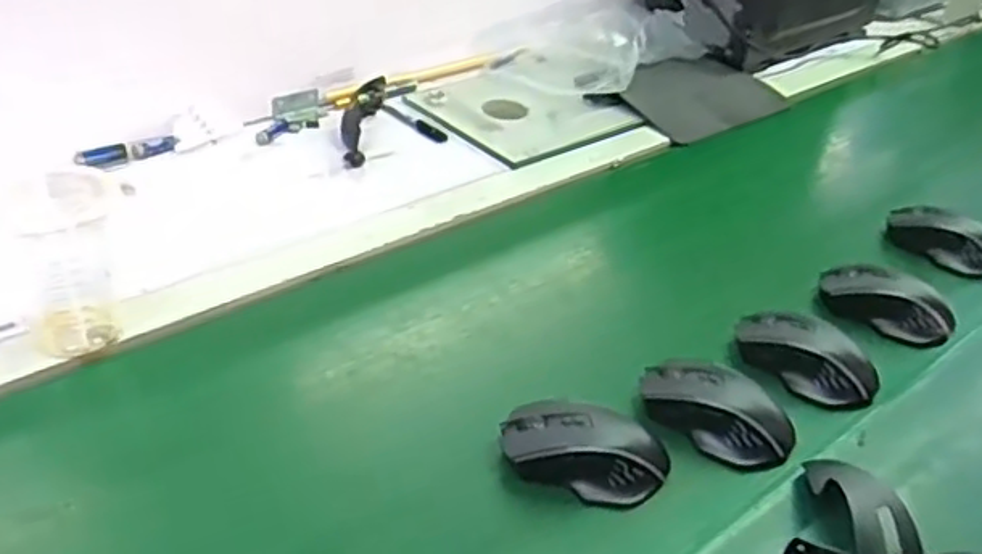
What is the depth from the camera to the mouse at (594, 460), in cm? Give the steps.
Edges: (502, 422), (663, 485)
Actual size parallel to the image plane: about 12.2 cm
Size in pixels = sqrt((663 - 502)^2 + (485 - 422)^2) = 173 px
Focal length: about 900 px
Distance from the camera = focal length * actual size / size in pixels = 900 * 12.2 / 173 = 63.5 cm
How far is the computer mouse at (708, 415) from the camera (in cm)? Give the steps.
Edges: (648, 366), (786, 459)
Actual size parallel to the image plane: about 12.6 cm
Size in pixels = sqrt((786 - 648)^2 + (459 - 366)^2) = 166 px
Distance from the camera = focal length * actual size / size in pixels = 900 * 12.6 / 166 = 68.3 cm
